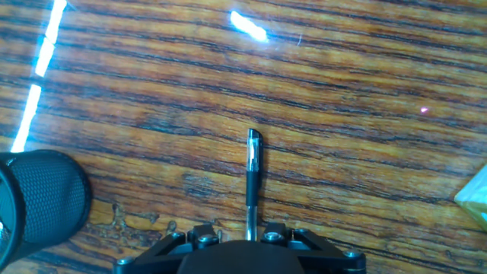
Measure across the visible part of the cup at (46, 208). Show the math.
Real size ≈ 8.0 cm
Edges: (46, 150), (46, 246)
Apparent size = 246 - 150 = 96 px
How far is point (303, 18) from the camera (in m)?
0.30
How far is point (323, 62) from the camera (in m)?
0.30
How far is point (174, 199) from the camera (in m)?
0.30
